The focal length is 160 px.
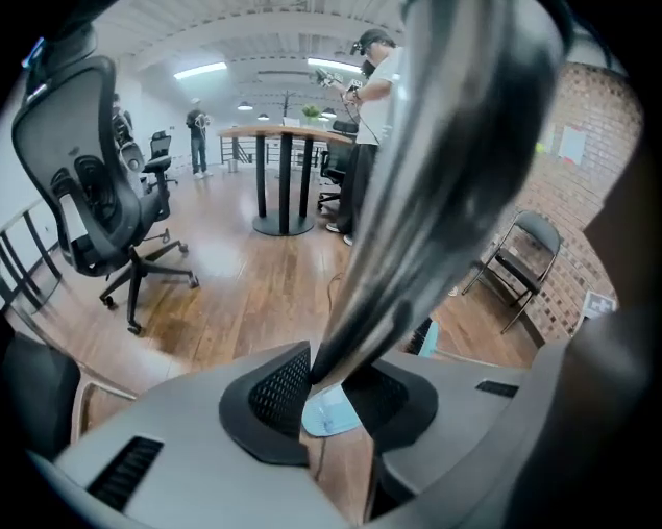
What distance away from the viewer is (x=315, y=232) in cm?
134.5

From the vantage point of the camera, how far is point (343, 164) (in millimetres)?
1736

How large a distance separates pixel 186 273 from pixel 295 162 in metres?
3.904

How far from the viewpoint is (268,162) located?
388.6 centimetres

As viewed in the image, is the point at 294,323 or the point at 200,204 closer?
the point at 294,323

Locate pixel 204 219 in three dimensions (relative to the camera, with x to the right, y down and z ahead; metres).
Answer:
(-1.244, -0.442, 1.264)

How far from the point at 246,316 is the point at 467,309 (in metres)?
1.387

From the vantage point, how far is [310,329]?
0.677 m

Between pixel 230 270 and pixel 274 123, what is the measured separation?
3930 millimetres

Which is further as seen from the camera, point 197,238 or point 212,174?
point 212,174

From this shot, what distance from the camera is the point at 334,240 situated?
1.300m

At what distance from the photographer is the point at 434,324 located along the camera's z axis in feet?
1.694

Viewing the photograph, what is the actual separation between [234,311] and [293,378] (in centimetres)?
74.8

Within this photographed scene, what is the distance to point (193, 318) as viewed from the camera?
583 mm

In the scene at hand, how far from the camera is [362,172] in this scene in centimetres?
104.6

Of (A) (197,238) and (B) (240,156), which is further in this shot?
(B) (240,156)

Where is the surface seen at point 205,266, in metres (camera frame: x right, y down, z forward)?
(-0.792, 0.014, 0.839)
